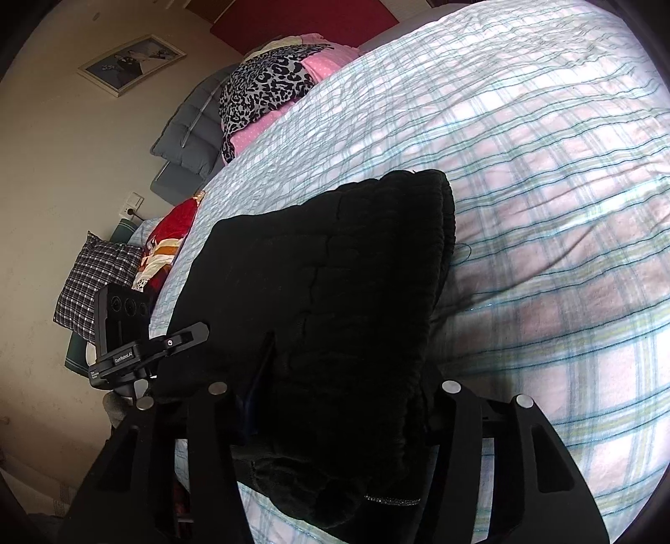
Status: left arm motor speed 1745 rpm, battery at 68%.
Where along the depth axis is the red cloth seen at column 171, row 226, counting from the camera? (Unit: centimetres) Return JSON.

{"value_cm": 76.3}

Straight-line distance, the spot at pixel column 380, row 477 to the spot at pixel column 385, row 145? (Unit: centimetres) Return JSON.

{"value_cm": 27.9}

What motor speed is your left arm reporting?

My left arm is reporting a motor speed of 1745 rpm.

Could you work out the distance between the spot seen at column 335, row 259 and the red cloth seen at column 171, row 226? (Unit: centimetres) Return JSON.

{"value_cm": 87.3}

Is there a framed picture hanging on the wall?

Yes, there is

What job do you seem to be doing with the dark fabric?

Folding or handling it

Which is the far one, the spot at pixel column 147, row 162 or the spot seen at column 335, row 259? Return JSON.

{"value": "spot at pixel column 147, row 162"}

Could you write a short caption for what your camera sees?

A black gripper reaches toward dark fabric on a bed with a plaid cover.

